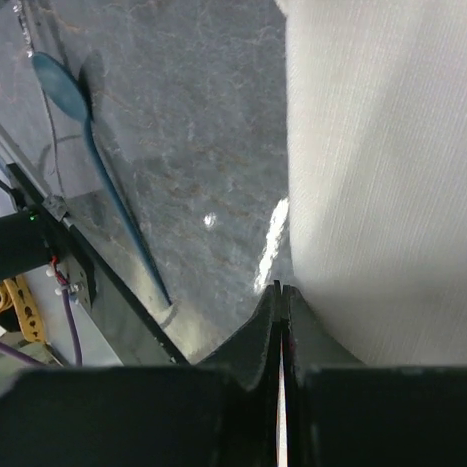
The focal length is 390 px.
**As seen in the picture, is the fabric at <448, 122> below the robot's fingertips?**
No.

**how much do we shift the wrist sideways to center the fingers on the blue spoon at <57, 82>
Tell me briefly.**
Should be 13.9 cm left.

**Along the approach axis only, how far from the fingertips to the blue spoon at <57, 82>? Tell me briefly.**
Approx. 14.9 cm.

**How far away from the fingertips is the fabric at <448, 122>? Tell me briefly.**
The fabric at <448, 122> is 8.4 cm away.

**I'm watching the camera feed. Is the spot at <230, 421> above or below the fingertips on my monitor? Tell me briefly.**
In the shot, the spot at <230, 421> is below the fingertips.

